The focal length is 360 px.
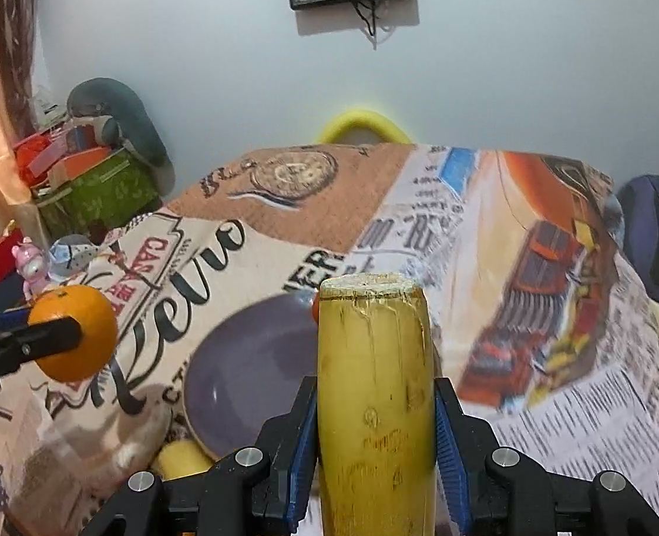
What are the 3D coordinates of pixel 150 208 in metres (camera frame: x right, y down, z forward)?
(-0.874, -0.298, 1.604)

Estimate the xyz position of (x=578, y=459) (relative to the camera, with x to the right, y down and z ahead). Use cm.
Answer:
(15.5, 12.0, 16.5)

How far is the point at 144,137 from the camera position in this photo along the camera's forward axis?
134.8 cm

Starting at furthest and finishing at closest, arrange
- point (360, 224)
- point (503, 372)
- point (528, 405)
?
point (360, 224) → point (503, 372) → point (528, 405)

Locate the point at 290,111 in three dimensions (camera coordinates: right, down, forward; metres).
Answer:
(-0.157, -0.583, 1.270)

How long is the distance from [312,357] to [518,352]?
16.4 cm

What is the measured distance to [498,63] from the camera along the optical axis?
3.174ft

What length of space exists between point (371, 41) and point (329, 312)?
123.9cm

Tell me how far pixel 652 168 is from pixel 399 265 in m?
1.354

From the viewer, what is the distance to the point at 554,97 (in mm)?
967

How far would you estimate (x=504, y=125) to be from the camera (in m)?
1.088

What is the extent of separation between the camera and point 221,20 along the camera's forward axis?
3.616 feet

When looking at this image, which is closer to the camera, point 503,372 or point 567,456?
point 567,456

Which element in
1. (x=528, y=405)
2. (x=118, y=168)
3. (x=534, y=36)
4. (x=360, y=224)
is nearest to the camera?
(x=528, y=405)

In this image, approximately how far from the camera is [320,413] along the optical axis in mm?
94

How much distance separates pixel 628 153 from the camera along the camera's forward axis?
960 millimetres

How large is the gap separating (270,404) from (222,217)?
0.304 meters

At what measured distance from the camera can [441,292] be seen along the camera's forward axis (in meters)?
0.318

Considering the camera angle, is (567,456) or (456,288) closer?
(567,456)

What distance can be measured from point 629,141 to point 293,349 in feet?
4.588

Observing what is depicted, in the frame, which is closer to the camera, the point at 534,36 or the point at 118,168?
the point at 534,36

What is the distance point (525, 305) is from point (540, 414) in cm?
11.1

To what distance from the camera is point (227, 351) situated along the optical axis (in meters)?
0.292
